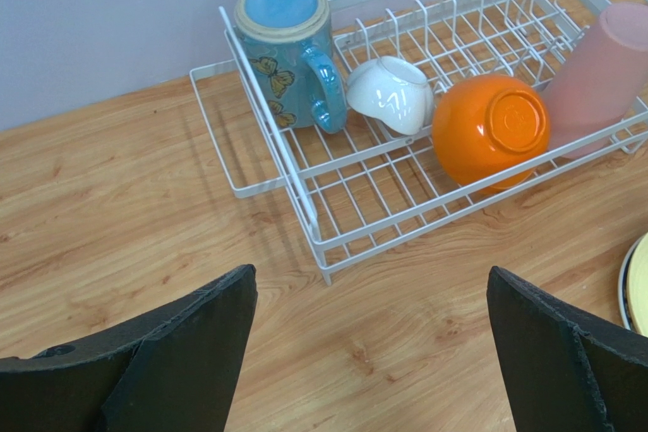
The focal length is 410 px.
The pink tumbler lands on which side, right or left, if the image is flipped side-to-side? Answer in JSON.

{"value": "left"}

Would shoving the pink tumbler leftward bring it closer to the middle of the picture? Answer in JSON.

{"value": "yes"}

